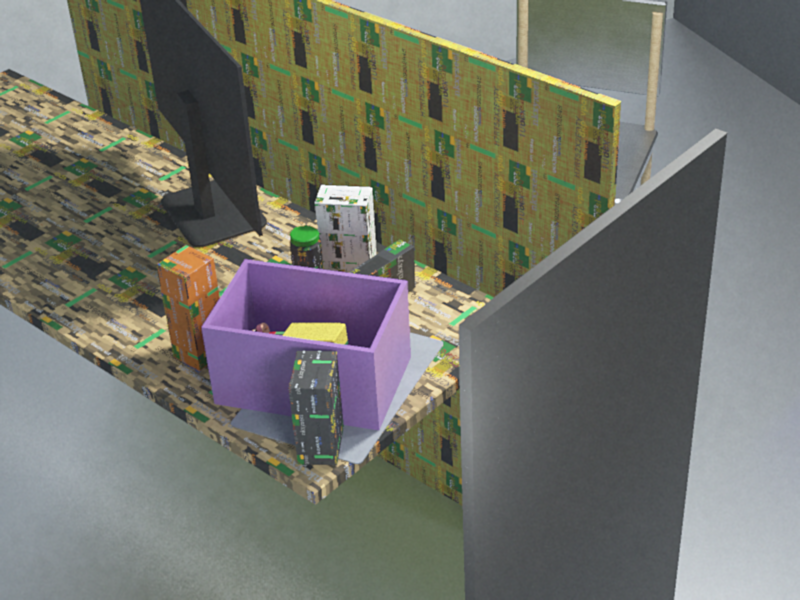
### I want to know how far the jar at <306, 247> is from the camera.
2.60 m

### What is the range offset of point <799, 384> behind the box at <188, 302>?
1.35 m

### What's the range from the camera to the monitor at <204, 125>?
2.71 m

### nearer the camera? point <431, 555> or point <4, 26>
point <431, 555>

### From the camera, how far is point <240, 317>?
2.44 m

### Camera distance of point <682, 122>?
4.88 m

